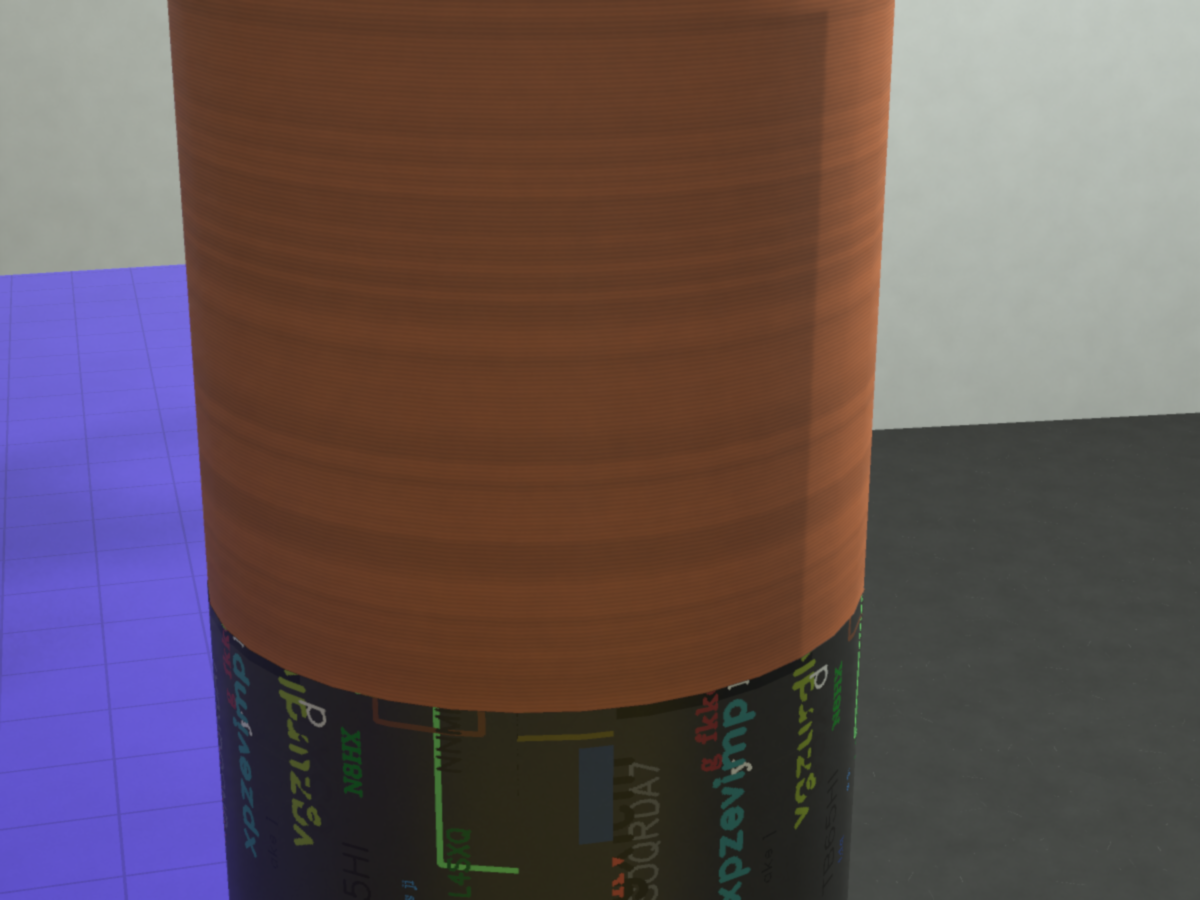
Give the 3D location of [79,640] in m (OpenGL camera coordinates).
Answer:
(-0.161, -0.059, -0.602)

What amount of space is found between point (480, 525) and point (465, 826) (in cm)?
3.8

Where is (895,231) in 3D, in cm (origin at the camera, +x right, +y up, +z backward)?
(47.9, 35.4, -314.8)

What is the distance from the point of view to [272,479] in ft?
0.736

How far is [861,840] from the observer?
2.018 m

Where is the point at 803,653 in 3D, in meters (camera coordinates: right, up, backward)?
(0.025, -0.025, -0.236)

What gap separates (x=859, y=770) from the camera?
2.158 meters

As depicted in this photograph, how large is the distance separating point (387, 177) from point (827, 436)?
6.2cm

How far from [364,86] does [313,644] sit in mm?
67

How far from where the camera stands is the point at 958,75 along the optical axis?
10.100 ft

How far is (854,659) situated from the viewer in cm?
25.2

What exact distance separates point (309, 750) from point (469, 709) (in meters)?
0.024

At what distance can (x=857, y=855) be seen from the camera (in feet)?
6.529

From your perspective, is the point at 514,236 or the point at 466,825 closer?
the point at 514,236

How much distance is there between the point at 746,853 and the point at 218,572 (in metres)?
0.074

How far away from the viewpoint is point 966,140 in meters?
3.117

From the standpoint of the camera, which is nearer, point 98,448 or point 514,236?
point 514,236

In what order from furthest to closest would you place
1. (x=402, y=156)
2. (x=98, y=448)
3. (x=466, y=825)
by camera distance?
(x=98, y=448)
(x=466, y=825)
(x=402, y=156)

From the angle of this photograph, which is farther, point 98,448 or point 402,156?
point 98,448

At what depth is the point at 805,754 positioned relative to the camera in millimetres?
242

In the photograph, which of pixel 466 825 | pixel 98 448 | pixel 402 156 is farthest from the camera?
pixel 98 448

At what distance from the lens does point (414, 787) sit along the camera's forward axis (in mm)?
227

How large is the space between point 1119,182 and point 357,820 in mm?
3119
